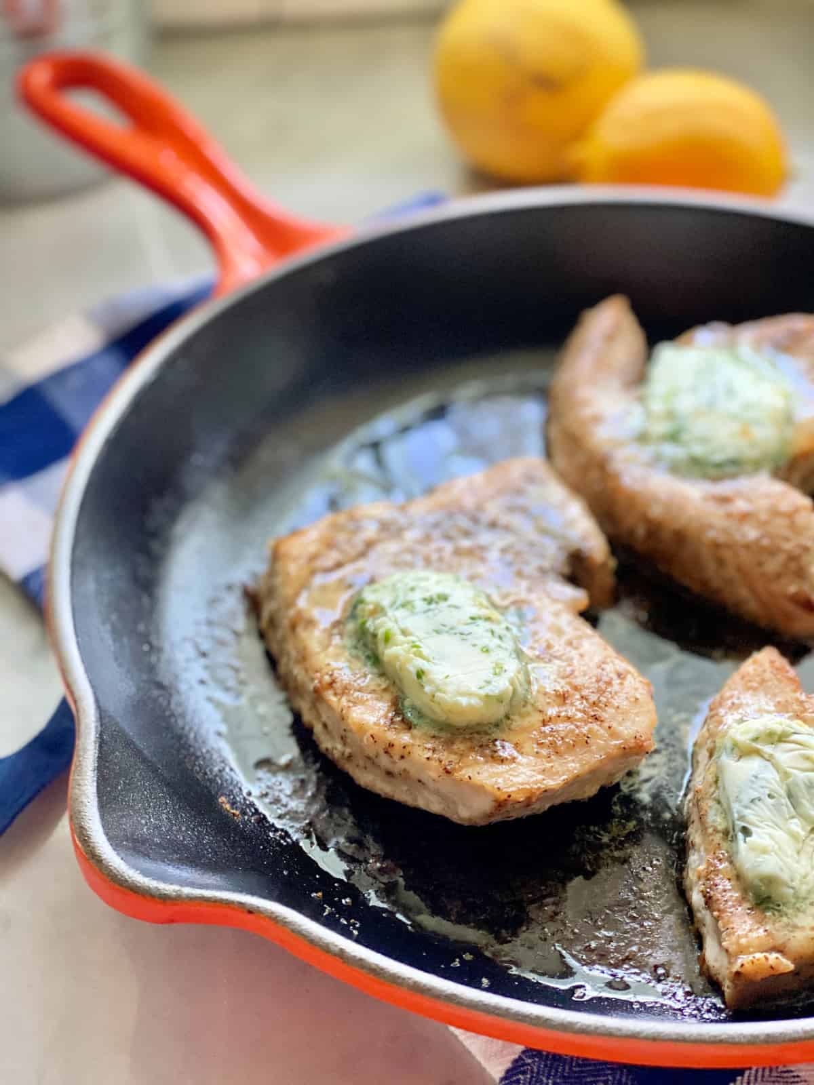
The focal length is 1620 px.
will need to grip the herb butter pat at (x=444, y=648), how wide is it
Tell me briefly. -> Just about 3 cm.
Find the distance between the whole lemon at (x=685, y=135) and the red skillet handle at (x=168, y=160). Tell me briefly. -> Roughly 19 cm.
The seared swordfish steak at (x=457, y=647): how wide? Tell me briefly. -> Around 10 cm, I'd say.
The length of the whole lemon at (x=685, y=135) is what? Answer in a sentence. -> It's about 7 cm long.
Could you tell me how long the herb butter pat at (x=444, y=648) is in the real world? Tell me briefly. -> Roughly 5 cm.
How far does the camera sit from the whole lemon at (x=685, y=135)? Answer in a sentence. -> The camera is 59 cm from the whole lemon at (x=685, y=135).
